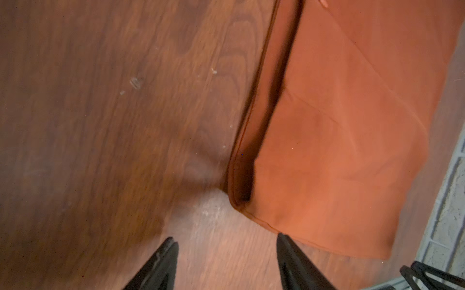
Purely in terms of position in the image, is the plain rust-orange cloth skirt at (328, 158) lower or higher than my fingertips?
Higher.

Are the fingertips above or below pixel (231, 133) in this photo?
Below.

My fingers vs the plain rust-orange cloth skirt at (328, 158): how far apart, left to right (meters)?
0.095 meters right.

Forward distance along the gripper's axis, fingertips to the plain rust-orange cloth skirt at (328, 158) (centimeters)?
7.3 centimeters.

